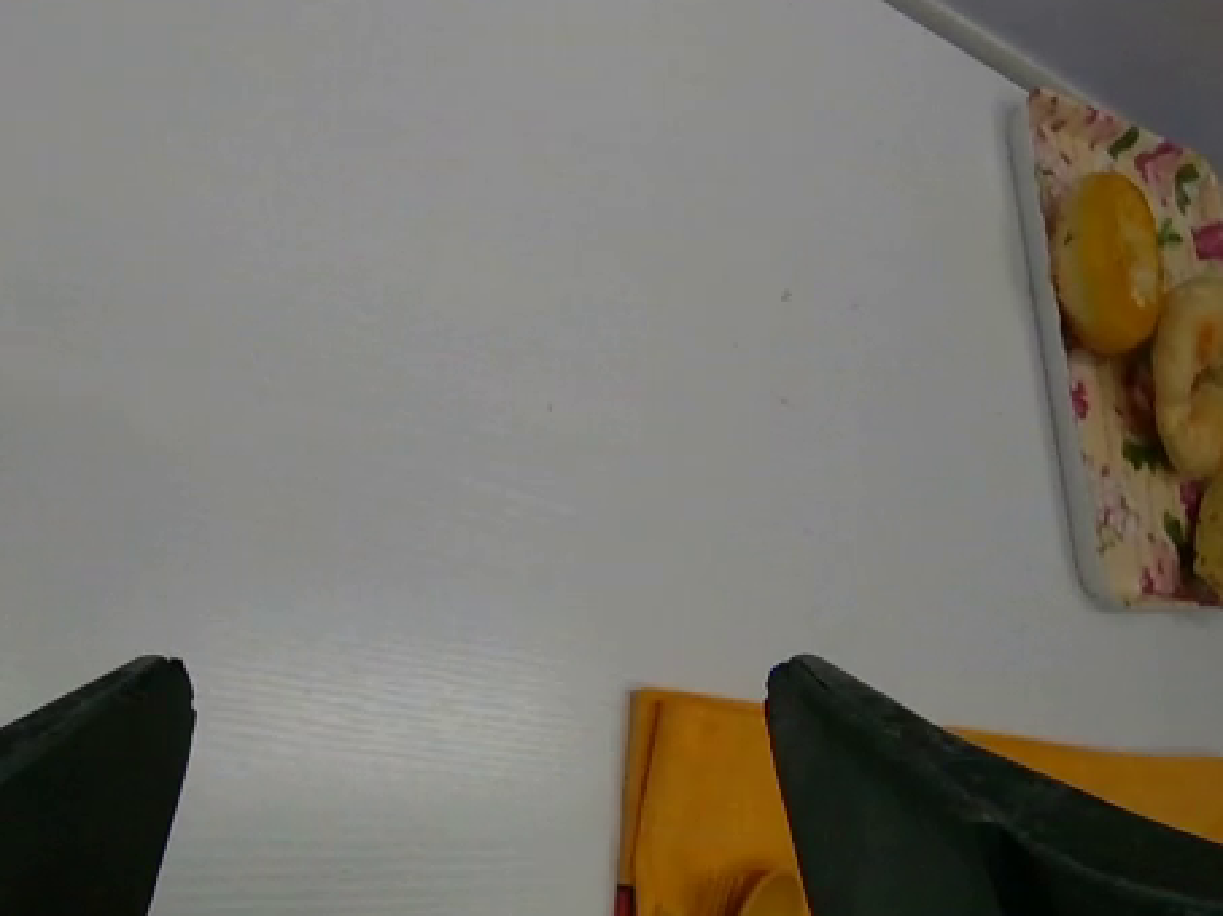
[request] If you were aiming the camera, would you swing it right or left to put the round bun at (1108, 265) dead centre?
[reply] right
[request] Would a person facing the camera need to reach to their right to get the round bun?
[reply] no
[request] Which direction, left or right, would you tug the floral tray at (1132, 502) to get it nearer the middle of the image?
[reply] left
